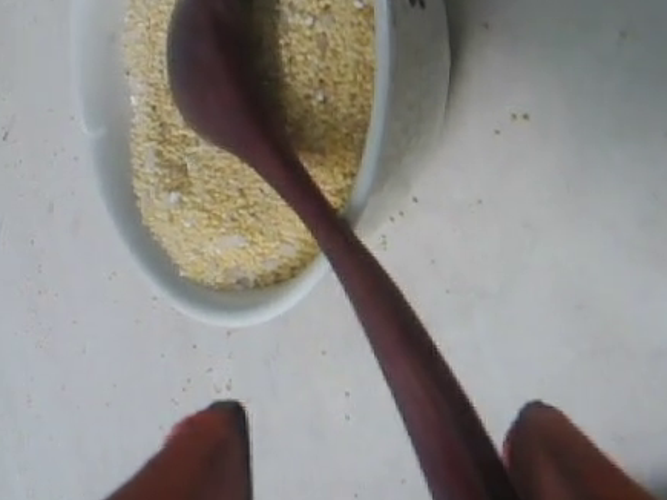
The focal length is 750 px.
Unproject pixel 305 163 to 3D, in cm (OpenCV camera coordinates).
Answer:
(-0.6, -1.9, 16.8)

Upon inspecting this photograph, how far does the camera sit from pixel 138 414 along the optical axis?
1.103 ft

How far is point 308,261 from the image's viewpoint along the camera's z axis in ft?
0.571

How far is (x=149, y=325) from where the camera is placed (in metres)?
0.322

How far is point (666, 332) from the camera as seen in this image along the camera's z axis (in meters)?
0.160

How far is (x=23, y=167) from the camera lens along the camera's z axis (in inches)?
15.46

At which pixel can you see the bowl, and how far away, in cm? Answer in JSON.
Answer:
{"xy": [402, 74], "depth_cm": 14.3}

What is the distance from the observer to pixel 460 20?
0.189 m

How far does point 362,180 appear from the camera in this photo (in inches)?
5.75

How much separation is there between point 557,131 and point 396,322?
0.083 meters

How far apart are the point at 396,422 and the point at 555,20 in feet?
0.393

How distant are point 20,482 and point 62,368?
0.103 m

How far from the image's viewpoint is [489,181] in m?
0.188

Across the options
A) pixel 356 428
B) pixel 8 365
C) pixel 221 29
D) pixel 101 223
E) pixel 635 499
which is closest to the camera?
pixel 635 499

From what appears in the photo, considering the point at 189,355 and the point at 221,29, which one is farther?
the point at 189,355

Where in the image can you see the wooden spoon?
(335,259)

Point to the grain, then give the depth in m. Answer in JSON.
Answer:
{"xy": [197, 197], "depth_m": 0.198}

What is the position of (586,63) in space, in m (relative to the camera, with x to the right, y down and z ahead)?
(0.056, -0.041, 0.165)

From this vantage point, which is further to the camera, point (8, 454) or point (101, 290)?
point (8, 454)

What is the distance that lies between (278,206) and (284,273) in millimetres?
16
